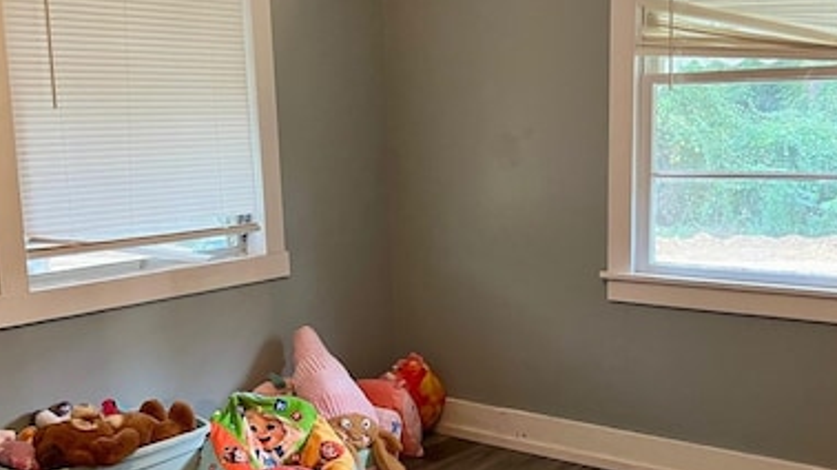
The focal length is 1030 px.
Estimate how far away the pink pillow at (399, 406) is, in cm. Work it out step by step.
Endpoints: (372, 378), (422, 455)
Actual span ≈ 37.4 cm
Span in pixels = √((422 - 372)² + (455 - 378)²) = 92 px
Distance from the camera = focal length × actual span / span in pixels = 1030 × 37.4 / 92 = 418.7 cm
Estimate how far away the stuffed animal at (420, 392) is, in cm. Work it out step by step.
Endpoints: (398, 359), (440, 422)
Actual span ≈ 32.3 cm
Span in pixels = √((440 - 398)² + (422 - 359)²) = 76 px
Distance from the camera = focal length × actual span / span in pixels = 1030 × 32.3 / 76 = 437.8 cm
